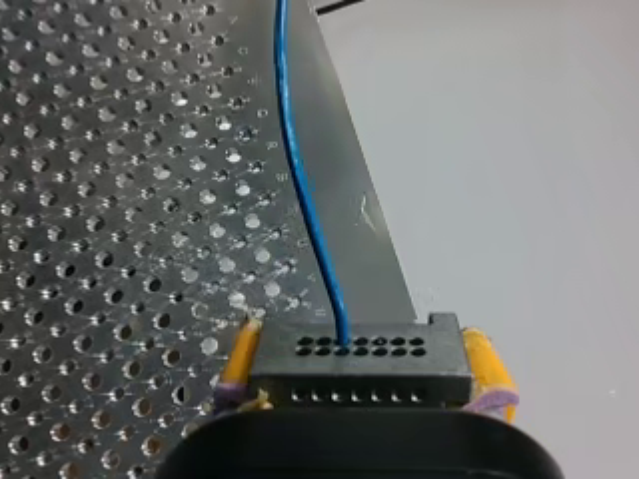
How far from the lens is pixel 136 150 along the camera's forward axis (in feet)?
1.12

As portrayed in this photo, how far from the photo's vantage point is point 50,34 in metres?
0.35

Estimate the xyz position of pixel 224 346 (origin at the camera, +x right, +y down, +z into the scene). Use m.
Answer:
(-0.050, 0.057, 0.320)

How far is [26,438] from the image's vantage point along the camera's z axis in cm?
30.4

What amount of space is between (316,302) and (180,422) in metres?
0.09

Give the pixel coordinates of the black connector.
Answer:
(358, 362)

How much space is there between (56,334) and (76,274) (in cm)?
3.2

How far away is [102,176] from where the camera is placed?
13.25 inches

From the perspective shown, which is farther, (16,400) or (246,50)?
(246,50)

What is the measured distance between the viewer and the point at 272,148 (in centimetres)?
34.8

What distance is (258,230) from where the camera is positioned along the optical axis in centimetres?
33.6

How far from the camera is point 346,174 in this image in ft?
1.14

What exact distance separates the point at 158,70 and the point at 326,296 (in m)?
0.16

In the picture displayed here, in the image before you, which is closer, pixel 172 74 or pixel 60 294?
pixel 60 294

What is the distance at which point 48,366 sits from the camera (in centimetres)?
31.2

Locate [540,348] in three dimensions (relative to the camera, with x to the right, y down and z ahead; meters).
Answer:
(0.129, 0.064, 0.344)

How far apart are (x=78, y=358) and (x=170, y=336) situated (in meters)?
0.05

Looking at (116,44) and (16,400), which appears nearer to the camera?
(16,400)
